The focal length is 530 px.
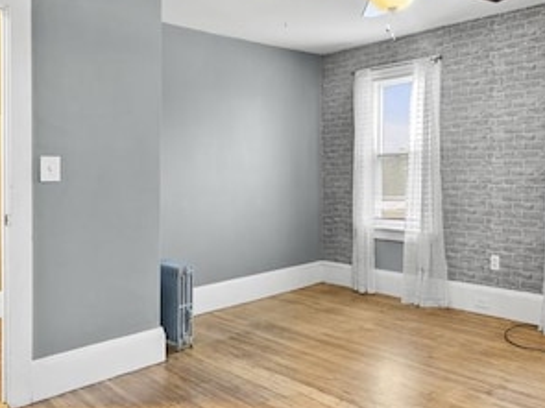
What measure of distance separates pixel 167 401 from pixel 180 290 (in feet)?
3.33

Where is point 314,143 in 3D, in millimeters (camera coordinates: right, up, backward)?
(492, 669, -5829)

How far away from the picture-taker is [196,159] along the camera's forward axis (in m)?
4.96

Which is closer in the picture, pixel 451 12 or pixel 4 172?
pixel 4 172

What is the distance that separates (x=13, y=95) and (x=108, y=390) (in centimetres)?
173

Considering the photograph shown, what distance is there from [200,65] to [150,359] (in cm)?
255

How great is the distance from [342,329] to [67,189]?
7.04ft

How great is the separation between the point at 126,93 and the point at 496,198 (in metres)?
2.88

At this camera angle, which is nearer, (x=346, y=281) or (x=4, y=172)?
(x=4, y=172)

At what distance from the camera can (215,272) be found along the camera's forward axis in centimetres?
507

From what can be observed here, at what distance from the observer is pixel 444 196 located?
4.58 metres

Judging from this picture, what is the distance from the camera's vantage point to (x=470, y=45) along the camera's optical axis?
431 centimetres

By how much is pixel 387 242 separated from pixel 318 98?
178 centimetres

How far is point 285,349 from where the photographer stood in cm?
379

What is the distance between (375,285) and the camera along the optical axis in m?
5.25

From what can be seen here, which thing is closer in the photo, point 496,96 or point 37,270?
point 37,270

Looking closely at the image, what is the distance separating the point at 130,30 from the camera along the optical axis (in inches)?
144

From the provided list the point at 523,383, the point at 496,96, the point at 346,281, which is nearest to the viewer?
the point at 523,383

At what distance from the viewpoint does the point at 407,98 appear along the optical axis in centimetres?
500

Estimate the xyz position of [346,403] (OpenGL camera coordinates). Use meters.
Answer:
(0.41, -1.07, -2.85)

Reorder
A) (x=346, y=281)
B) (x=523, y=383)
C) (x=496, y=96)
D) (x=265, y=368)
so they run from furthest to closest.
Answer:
(x=346, y=281)
(x=496, y=96)
(x=265, y=368)
(x=523, y=383)

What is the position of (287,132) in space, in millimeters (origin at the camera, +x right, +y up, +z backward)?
(186, 748, -5579)

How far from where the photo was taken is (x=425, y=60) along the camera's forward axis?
15.1 ft
